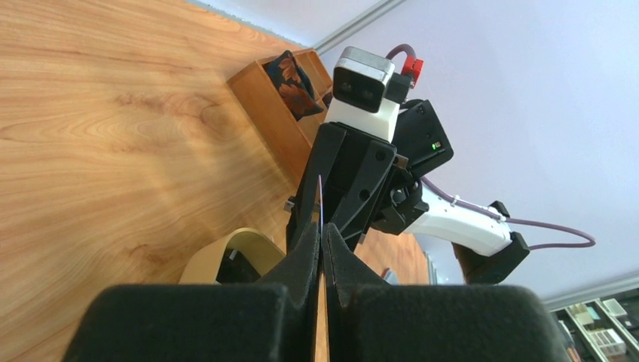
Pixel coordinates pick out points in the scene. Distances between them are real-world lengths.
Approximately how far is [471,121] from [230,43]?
0.727 meters

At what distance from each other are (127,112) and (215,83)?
14.7 cm

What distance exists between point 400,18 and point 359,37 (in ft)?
0.408

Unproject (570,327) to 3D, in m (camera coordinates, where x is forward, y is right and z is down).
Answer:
(4.287, 3.275, 1.909)

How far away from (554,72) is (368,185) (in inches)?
34.38

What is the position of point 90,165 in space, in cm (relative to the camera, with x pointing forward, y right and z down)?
(20.0, -14.6, -1.2)

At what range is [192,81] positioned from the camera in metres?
0.335

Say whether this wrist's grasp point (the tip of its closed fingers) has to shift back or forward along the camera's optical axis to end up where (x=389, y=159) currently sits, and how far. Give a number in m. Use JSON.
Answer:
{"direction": "forward", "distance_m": 0.100}

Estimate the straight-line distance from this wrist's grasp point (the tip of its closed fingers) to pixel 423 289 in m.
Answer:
0.116

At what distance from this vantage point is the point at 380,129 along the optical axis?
0.883 feet

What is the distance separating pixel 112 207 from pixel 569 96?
1040mm

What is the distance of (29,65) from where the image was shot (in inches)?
7.62

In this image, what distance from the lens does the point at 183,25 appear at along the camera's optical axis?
0.367 meters

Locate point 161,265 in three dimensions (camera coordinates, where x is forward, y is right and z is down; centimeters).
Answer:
(21.3, -10.8, 5.3)

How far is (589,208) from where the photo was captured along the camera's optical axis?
91.1cm

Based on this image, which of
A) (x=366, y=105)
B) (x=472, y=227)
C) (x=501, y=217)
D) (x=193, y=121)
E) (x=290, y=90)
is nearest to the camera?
(x=366, y=105)

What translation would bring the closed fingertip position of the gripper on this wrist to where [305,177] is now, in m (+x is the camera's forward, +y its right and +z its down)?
(0.104, -0.015, -0.024)

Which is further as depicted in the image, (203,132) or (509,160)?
(509,160)

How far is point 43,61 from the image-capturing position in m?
0.201

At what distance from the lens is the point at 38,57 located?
200 millimetres

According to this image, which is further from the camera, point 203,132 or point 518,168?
point 518,168

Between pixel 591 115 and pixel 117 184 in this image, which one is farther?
pixel 591 115

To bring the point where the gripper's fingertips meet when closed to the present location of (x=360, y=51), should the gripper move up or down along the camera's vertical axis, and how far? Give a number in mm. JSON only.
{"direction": "up", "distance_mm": 118}

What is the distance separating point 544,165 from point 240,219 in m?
0.927

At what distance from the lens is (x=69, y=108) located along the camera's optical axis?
0.204 metres

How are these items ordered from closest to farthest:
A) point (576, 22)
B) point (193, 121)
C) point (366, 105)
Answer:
point (366, 105) < point (193, 121) < point (576, 22)

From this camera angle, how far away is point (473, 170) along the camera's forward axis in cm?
96.5
